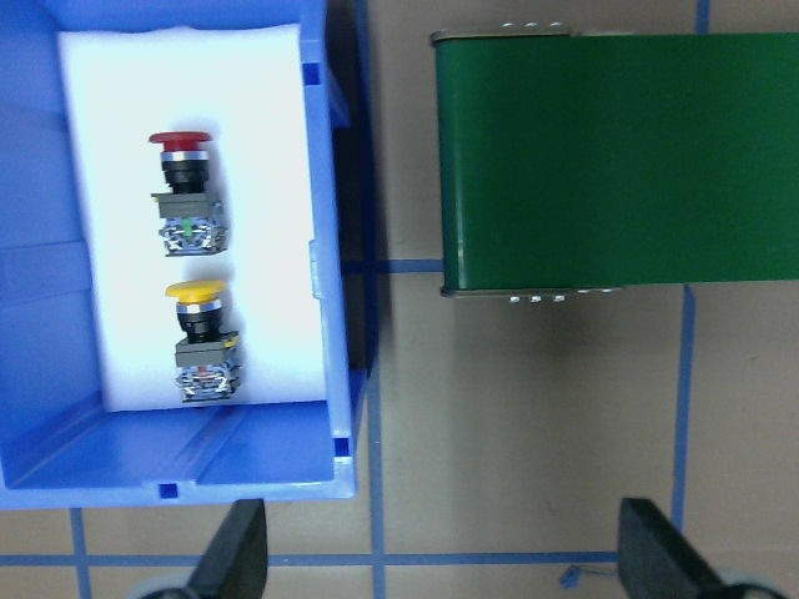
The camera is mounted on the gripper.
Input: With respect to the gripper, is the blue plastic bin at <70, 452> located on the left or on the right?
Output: left
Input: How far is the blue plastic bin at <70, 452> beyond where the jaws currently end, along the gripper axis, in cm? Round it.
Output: 19
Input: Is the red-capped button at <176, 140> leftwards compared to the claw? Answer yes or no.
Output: Yes.
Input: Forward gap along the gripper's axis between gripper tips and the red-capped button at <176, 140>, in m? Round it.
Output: 0.21
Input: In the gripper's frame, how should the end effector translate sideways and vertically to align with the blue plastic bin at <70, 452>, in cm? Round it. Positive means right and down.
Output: -22, 6
